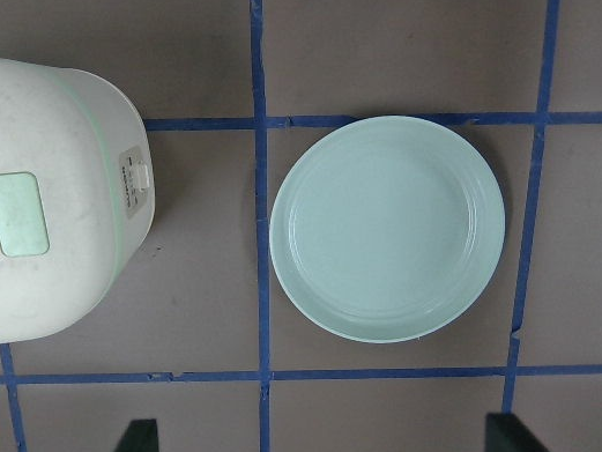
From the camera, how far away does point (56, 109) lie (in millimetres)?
275

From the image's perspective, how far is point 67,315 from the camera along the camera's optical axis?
0.989 ft

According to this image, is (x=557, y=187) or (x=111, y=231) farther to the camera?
(x=557, y=187)

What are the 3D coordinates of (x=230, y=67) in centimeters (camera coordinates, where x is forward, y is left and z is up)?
(43.8, 5.8, 13.0)

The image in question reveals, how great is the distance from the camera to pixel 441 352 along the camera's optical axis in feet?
1.688

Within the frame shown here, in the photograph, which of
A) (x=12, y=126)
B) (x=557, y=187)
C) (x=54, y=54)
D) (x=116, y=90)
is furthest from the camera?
(x=557, y=187)

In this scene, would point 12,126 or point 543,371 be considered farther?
point 543,371

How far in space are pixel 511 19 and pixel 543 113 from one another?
0.273 feet

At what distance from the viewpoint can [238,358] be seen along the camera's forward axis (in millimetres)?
508

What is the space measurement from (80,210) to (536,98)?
373 mm

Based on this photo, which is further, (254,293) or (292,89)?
(254,293)

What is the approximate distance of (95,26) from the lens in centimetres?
42.5

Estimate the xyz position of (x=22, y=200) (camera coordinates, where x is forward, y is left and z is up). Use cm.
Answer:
(27.5, 14.6, 1.3)

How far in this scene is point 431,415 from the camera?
53.2cm

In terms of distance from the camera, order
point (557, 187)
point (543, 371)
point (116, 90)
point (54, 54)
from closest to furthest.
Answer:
point (116, 90)
point (54, 54)
point (557, 187)
point (543, 371)

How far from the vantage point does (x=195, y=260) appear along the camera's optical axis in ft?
1.578

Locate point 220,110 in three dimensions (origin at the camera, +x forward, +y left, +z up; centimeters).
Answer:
(44.7, 6.8, 9.7)

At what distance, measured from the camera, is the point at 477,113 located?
1.501 feet

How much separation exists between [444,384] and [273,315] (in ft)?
0.597

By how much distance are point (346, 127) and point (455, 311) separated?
0.633 feet

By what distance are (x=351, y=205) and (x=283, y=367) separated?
17.2 centimetres

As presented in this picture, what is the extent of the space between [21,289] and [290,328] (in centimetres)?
26.5

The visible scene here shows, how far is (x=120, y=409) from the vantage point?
51.8cm
